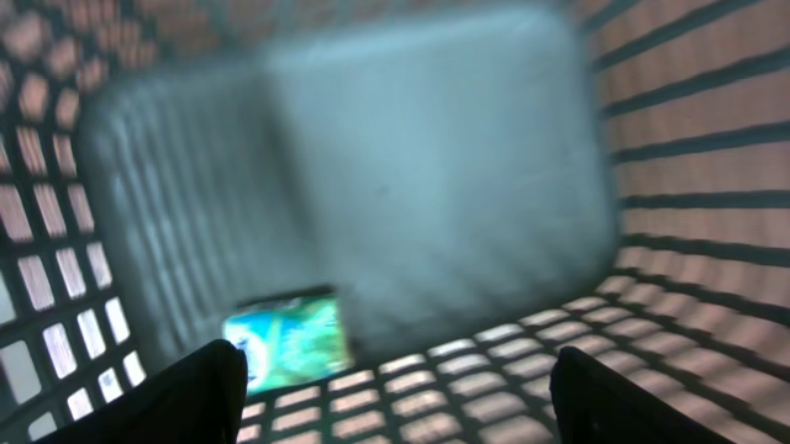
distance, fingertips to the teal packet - 188 mm
